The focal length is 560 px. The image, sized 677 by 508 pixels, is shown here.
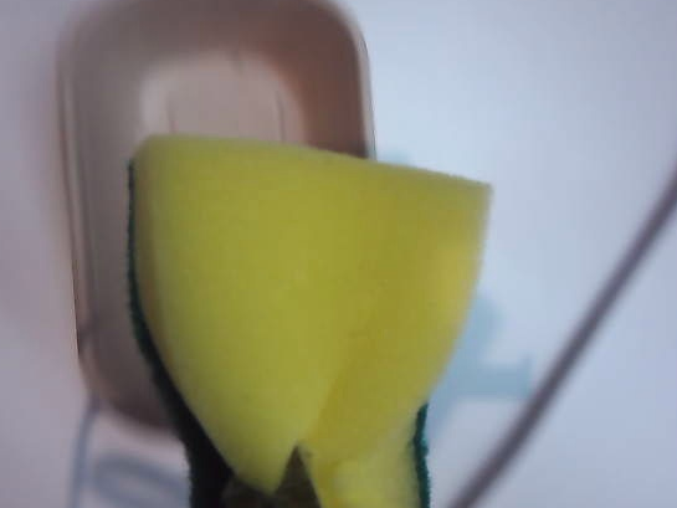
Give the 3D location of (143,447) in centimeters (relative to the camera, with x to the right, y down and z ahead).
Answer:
(-8.5, 8.4, 24.8)

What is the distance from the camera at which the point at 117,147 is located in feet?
0.80

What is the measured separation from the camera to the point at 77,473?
245mm

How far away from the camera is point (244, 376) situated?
95 millimetres

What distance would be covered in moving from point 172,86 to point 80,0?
0.192 feet

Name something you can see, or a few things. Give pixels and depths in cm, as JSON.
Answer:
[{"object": "lunch box", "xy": [93, 190], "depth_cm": 24.7}, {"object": "squeezed sponge", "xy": [304, 314], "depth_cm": 10.1}, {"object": "table", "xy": [568, 91], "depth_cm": 27.1}]

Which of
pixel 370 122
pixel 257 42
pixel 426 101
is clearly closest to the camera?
pixel 370 122

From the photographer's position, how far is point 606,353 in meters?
0.27

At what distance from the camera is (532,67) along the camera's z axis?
0.27 m

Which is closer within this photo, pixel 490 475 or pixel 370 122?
pixel 370 122

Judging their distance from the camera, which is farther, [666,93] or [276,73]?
[666,93]

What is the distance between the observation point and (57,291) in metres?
0.25

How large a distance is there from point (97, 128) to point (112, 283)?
6.7 centimetres

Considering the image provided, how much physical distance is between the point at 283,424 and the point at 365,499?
0.066ft

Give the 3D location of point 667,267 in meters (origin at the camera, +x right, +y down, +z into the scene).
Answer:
(0.155, 0.006, 0.272)

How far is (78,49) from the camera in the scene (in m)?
0.20

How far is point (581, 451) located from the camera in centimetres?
26.7

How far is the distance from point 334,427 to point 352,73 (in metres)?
0.15
